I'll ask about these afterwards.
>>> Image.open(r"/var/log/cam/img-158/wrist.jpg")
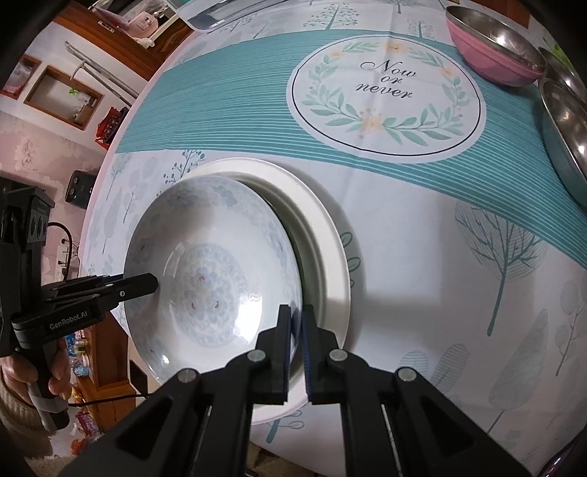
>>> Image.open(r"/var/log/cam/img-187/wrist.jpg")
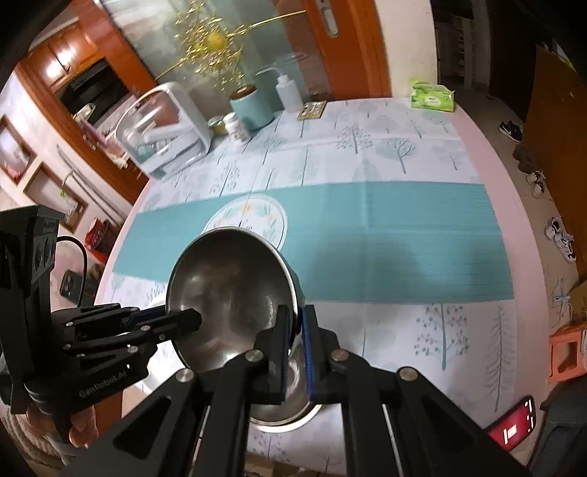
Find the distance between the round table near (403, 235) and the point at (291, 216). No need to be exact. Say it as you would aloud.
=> Two hundred millimetres
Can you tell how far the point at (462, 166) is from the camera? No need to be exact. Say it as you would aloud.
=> Three hundred forty-two millimetres
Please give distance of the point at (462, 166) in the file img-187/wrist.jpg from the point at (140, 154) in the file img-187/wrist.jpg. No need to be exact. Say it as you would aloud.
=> Eight hundred seventy-nine millimetres
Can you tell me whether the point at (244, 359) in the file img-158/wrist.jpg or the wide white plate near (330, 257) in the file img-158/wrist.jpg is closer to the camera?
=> The point at (244, 359) in the file img-158/wrist.jpg
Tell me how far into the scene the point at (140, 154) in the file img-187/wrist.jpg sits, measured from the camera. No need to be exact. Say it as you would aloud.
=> Five hundred forty-seven millimetres
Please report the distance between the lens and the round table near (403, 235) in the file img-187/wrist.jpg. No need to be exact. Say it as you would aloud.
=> Three hundred twenty-four millimetres
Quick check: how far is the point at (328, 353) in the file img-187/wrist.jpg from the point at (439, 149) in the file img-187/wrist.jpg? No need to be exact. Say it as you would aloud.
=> Five hundred two millimetres
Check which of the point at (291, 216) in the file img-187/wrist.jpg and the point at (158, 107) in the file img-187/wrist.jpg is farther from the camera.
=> The point at (158, 107) in the file img-187/wrist.jpg
